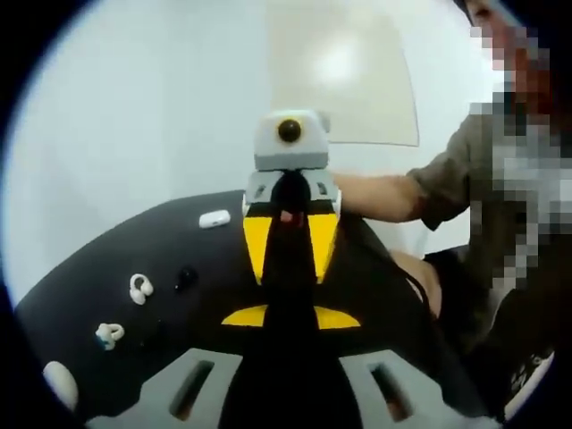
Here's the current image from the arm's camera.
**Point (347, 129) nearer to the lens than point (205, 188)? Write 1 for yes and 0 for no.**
1

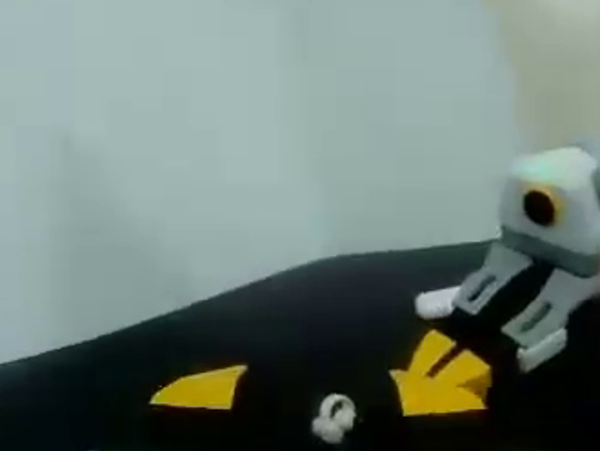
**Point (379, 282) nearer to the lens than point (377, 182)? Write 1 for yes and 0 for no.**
1

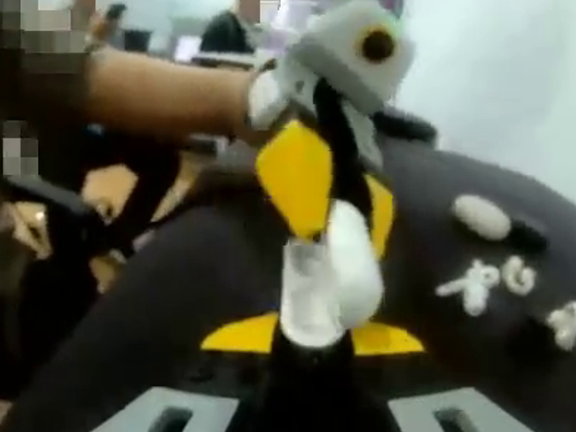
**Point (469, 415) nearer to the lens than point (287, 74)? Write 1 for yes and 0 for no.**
1

